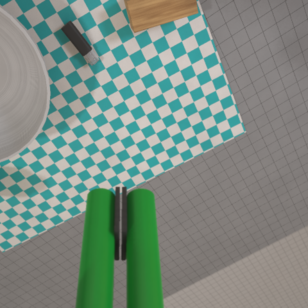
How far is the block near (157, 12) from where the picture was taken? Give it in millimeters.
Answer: About 346 mm
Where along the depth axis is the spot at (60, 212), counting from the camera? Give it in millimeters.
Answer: About 499 mm
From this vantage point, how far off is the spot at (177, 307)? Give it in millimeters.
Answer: About 2180 mm
